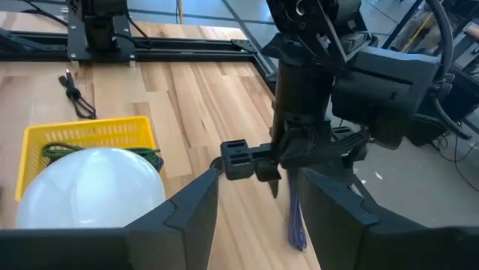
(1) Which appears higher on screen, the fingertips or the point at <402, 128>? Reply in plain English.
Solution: In the image, the point at <402, 128> appears higher than the fingertips.
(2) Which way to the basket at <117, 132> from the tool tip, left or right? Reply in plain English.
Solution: Relative to the gripper, the basket at <117, 132> is on the left.
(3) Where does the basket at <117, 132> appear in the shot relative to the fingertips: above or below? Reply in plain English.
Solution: In the shot, the basket at <117, 132> is above the fingertips.
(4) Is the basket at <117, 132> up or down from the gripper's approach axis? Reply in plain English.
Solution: To aim directly at the basket at <117, 132>, the end effector must shift, in its own frame, down.
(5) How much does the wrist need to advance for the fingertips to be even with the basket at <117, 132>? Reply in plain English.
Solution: The axial distance from the jaws to the basket at <117, 132> is 10.0 inches.
